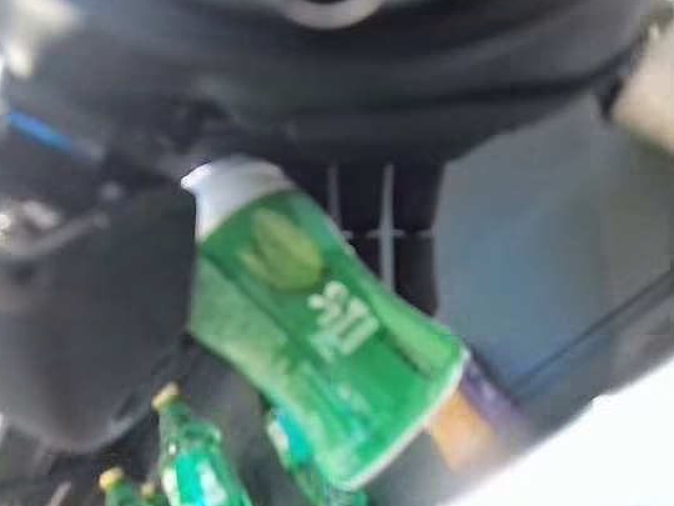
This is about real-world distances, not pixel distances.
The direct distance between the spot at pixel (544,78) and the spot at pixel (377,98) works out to 28 millimetres.
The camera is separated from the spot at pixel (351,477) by 92 millimetres.
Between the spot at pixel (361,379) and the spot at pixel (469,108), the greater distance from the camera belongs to the spot at pixel (361,379).
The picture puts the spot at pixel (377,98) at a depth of 60 millimetres.
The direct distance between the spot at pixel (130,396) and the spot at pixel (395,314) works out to 68 millimetres.
